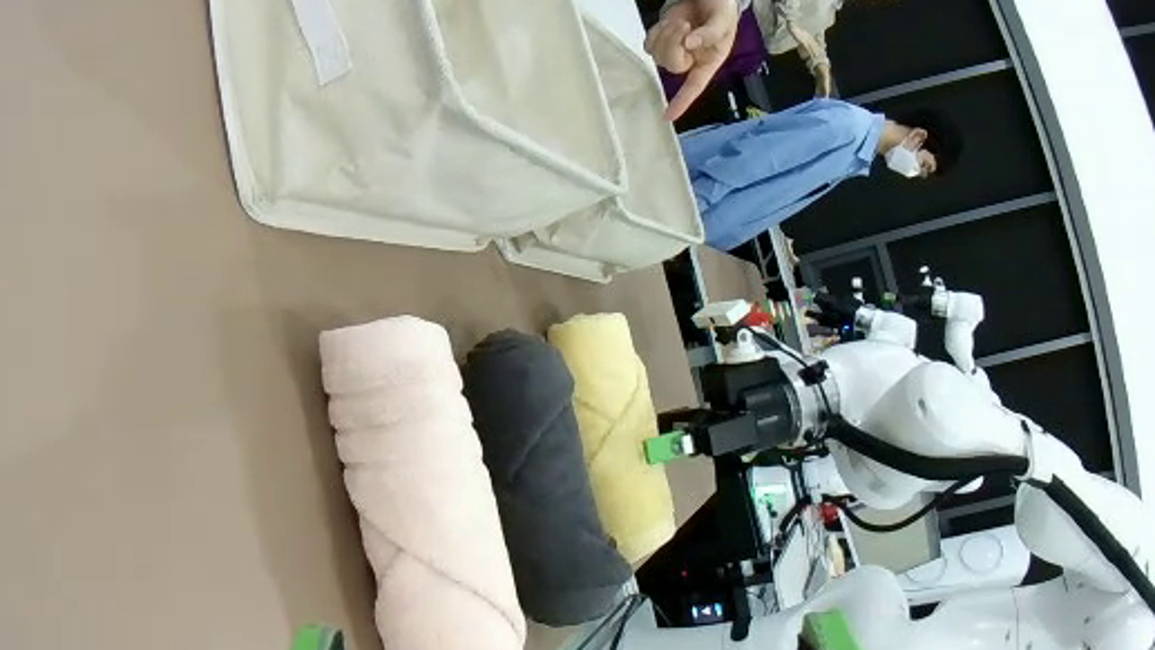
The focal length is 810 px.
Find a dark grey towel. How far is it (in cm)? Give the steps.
Position in the image: (570, 570)
Edges: (498, 334), (585, 620)
Apparent span = √((585 - 498)² + (620 - 334)²) = 299 px
Physical span ≈ 20.6 cm
Depth = focal length · physical span / apparent span = 810 · 20.6 / 299 = 55.8 cm
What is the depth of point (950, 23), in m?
3.535
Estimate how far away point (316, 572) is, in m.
0.397
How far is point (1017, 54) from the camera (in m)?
3.402
